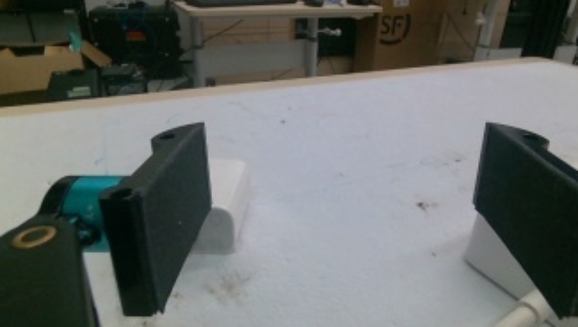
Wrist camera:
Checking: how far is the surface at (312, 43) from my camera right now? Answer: Approx. 192.9cm
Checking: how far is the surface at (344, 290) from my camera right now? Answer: Approx. 17.5cm
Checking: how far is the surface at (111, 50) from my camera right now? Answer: Approx. 251.8cm
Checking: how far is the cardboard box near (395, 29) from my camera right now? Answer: Approx. 255.0cm
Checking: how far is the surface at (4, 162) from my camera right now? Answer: Approx. 27.1cm
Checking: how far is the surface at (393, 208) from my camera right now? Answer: Approx. 23.0cm
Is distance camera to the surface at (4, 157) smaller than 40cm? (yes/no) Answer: Yes
